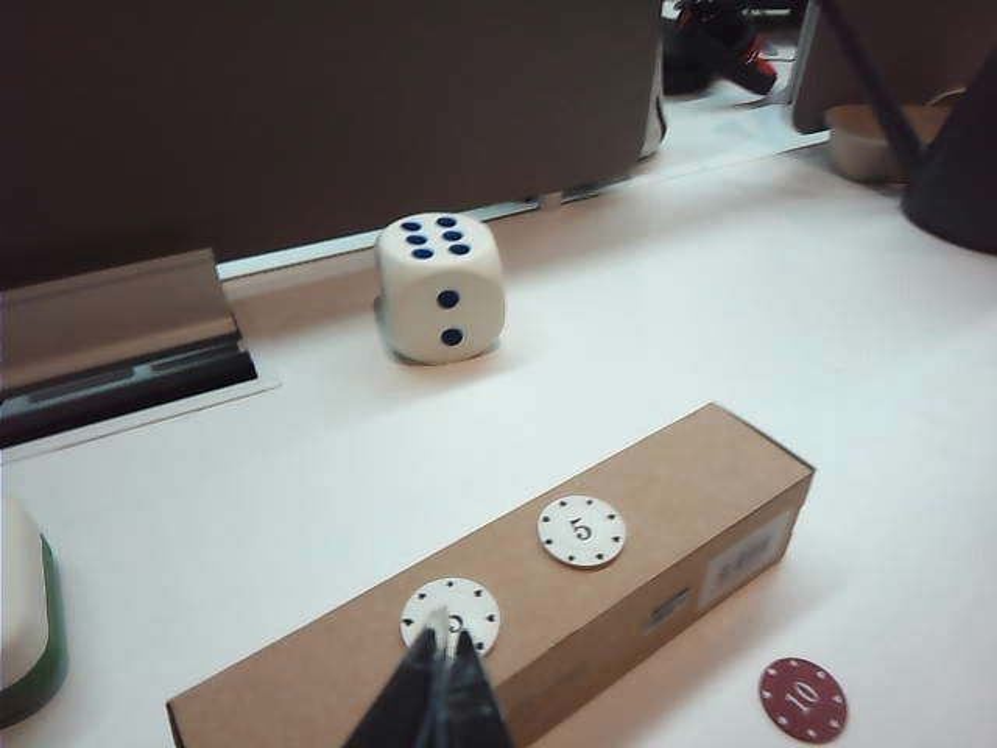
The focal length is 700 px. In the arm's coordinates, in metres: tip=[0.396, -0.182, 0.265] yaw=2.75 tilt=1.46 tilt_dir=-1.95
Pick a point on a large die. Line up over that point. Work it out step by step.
Large die: pixel (438, 257)
Spot straight below the gripper: below the image
Gap right in the image ≈ -0.050 m
Gap up in the image ≈ 0.373 m
Image right, in the arm's axes = (cos(yaw), sin(yaw)) = (cos(2.75), sin(2.75)) = (-0.924, 0.382)
Image up, in the arm's axes = (-sin(yaw), cos(yaw)) = (-0.382, -0.924)
Move = gap right * image right + gap up * image up = -0.050 * (-0.924, 0.382) + 0.373 * (-0.382, -0.924) = (-0.096, -0.364) m
Target = tip + move = (0.396, -0.182) + (-0.096, -0.364) = (0.300, -0.546) m
Distance to move = sqrt((-0.096)^2 + (-0.364)^2) = 0.376 m
Lined up to begin with (within 0.02 m)? 0.376 >= 0.02, so no
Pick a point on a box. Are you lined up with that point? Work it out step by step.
Box: pixel (708, 494)
Spot straight below the gripper: below the image
Gap right in the image ≈ 0.092 m
Gap up in the image ≈ 0.185 m
Image right, in the arm's axes = (cos(yaw), sin(yaw)) = (cos(2.75), sin(2.75)) = (-0.924, 0.382)
Image up, in the arm's axes = (-sin(yaw), cos(yaw)) = (-0.382, -0.924)
Move = gap right * image right + gap up * image up = 0.092 * (-0.924, 0.382) + 0.185 * (-0.382, -0.924) = (-0.156, -0.136) m
Target = tip + move = (0.396, -0.182) + (-0.156, -0.136) = (0.240, -0.318) m
Distance to move = sqrt((-0.156)^2 + (-0.136)^2) = 0.207 m
Lined up (within 0.02 m)? 0.207 >= 0.02, so no
